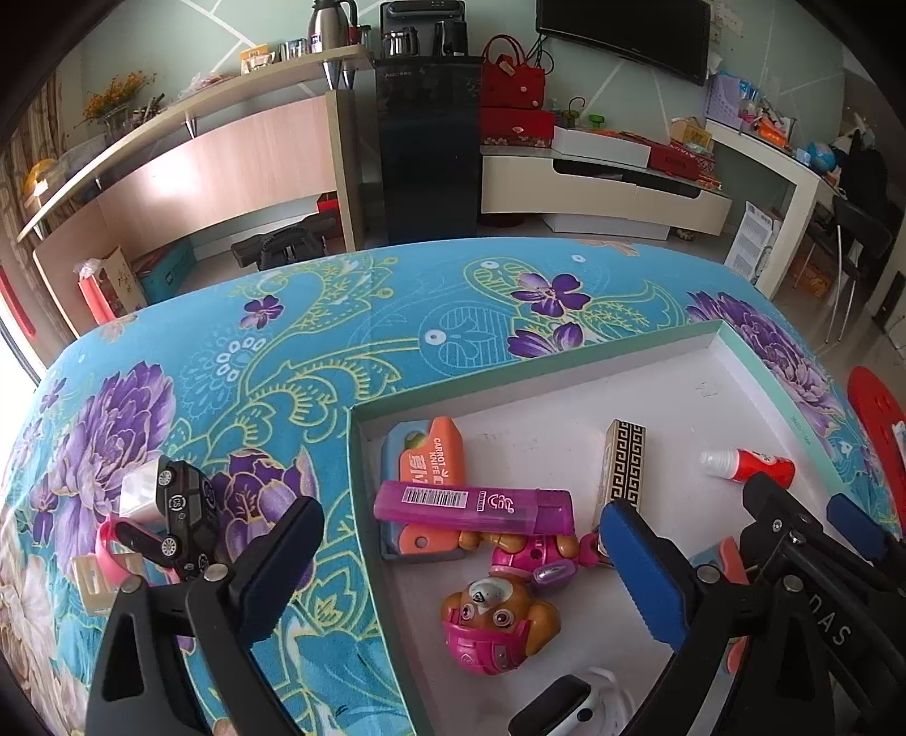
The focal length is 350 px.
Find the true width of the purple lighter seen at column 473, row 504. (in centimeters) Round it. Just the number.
2
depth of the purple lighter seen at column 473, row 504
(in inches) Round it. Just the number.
5
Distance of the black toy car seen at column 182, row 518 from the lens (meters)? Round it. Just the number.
0.13
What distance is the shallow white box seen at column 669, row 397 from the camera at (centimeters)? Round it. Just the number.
21
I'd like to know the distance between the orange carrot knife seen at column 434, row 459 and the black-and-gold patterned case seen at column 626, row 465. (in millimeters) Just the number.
98
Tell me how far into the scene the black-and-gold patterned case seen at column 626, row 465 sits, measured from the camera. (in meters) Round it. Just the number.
0.16
